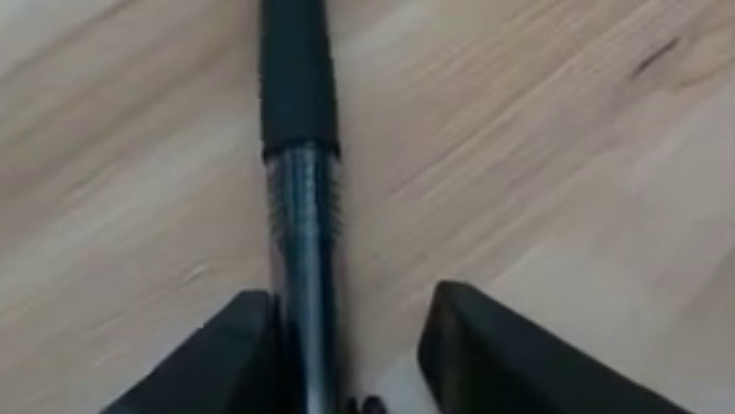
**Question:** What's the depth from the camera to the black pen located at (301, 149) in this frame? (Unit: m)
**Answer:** Roughly 0.111 m.

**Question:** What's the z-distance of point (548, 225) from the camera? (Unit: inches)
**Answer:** Estimated at 4.4 in.

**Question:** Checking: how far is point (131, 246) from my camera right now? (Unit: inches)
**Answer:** 4.2 in, roughly.

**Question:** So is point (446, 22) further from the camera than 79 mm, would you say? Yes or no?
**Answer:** Yes.

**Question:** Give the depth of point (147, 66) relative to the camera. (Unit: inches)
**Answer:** It's about 4.8 in away.

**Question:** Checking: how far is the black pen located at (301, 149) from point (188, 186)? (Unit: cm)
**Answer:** I get 1.6 cm.

